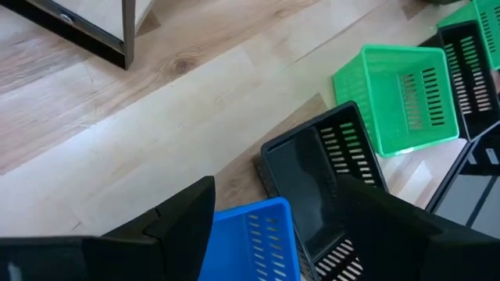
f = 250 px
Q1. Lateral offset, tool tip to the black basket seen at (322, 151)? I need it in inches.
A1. It's 2.6 inches to the right.

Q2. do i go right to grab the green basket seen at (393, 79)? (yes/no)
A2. Yes

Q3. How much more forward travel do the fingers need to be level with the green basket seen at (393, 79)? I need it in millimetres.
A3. The green basket seen at (393, 79): 266 millimetres.

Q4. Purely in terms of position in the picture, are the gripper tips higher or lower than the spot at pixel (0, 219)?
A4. In the picture, the gripper tips appear higher than the spot at pixel (0, 219).

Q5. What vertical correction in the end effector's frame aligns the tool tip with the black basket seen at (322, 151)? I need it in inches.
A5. The gripper should go 1.9 inches down.

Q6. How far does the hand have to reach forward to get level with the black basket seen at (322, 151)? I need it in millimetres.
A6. Roughly 164 millimetres ahead of the tips.

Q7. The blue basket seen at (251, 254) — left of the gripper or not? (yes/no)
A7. Yes

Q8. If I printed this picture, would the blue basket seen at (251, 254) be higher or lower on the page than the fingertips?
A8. In the picture, the blue basket seen at (251, 254) appears lower than the fingertips.

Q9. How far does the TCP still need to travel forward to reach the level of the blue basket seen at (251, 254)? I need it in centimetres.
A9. Approximately 8.6 centimetres.

